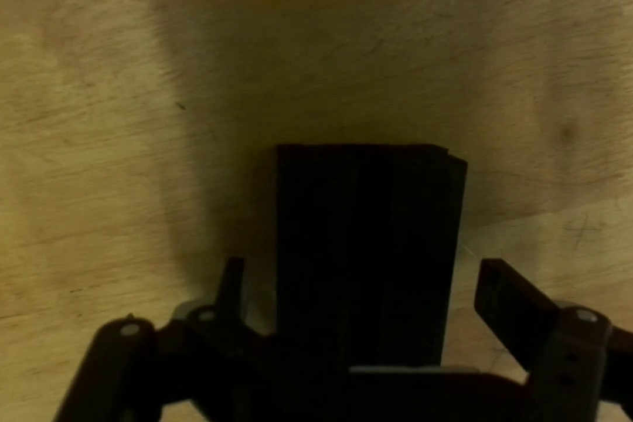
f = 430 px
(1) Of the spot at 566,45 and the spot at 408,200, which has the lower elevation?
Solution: spot at 566,45
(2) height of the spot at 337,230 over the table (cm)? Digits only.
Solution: 3.0
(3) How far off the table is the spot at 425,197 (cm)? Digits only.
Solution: 3.1
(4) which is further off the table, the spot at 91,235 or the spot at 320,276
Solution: spot at 320,276
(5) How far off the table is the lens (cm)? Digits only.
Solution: 17.1
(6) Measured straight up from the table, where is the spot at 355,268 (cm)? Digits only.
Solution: 2.8
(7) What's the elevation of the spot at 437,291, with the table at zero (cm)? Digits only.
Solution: 3.2
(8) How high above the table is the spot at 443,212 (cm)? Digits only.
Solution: 3.1
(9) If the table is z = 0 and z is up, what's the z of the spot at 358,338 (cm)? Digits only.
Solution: 3.0
